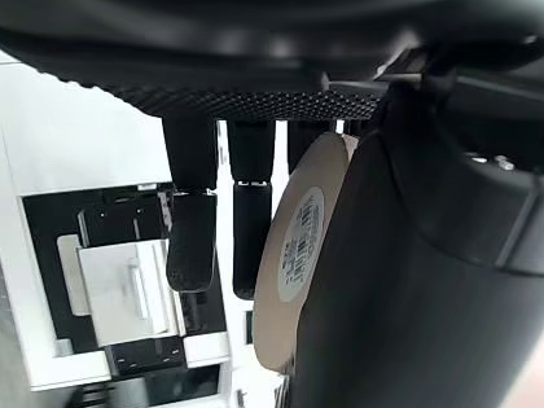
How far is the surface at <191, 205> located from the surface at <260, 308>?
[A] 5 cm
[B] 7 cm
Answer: [A]
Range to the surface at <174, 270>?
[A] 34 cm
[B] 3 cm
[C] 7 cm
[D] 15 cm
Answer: [D]
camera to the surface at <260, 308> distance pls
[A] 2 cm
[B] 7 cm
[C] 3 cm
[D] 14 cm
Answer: [D]
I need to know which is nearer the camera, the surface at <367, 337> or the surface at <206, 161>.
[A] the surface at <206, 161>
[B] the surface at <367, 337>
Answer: [B]
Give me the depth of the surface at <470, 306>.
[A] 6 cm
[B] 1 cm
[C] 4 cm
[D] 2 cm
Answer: [A]
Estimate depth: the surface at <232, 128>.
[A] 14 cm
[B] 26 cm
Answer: [A]
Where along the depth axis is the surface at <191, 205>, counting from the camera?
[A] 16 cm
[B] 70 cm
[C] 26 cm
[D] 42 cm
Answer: [A]
